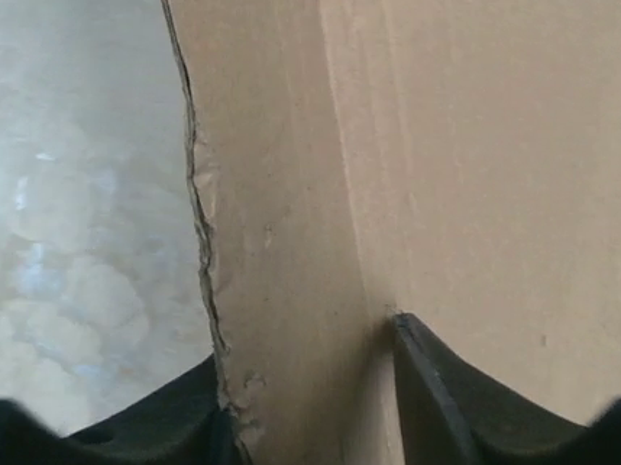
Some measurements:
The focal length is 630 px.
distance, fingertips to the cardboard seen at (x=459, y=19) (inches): 4.2
